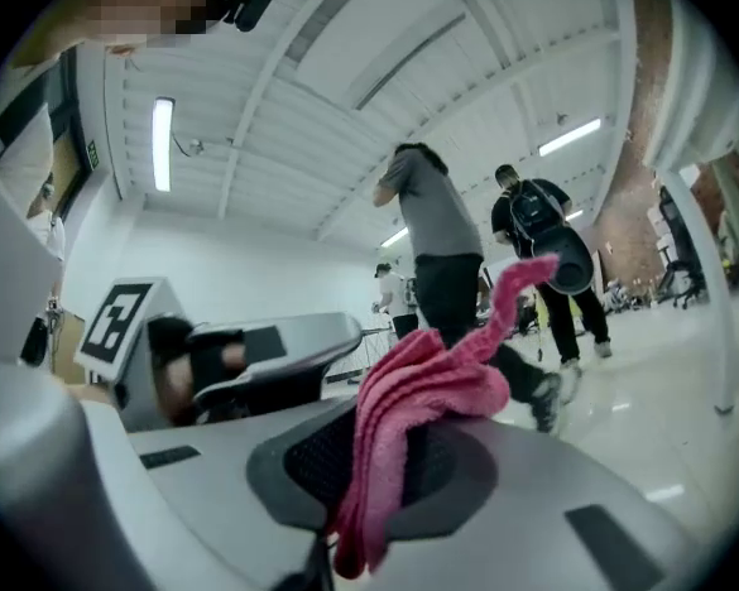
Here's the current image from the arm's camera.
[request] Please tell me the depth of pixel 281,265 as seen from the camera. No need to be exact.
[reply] 10 feet
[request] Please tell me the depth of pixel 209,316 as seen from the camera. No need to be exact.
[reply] 7 feet
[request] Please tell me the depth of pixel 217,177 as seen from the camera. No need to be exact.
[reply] 6 feet
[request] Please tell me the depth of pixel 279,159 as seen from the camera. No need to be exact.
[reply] 7 feet
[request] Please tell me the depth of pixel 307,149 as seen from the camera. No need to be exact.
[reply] 7 feet
